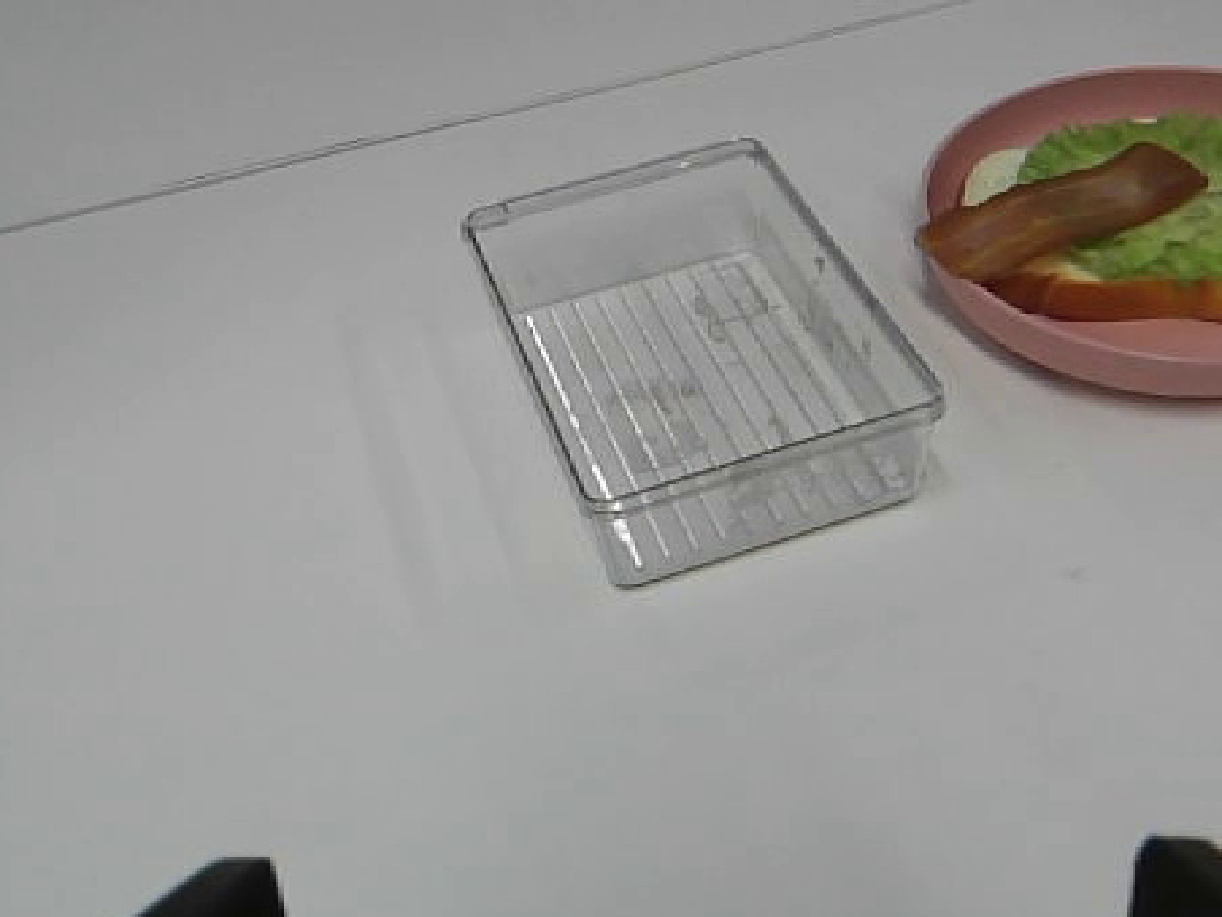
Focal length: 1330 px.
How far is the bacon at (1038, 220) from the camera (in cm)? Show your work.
Real span ≈ 11.6 cm
Endpoints: (936, 257), (1193, 166)
Span in the image = sqrt((1193 - 936)^2 + (257 - 166)^2) = 273 px
Distance from the camera = focal length * real span / span in the image = 1330 * 11.6 / 273 = 56.5 cm
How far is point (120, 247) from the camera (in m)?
0.64
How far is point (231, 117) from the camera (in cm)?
71.0
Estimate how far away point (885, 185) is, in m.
0.63
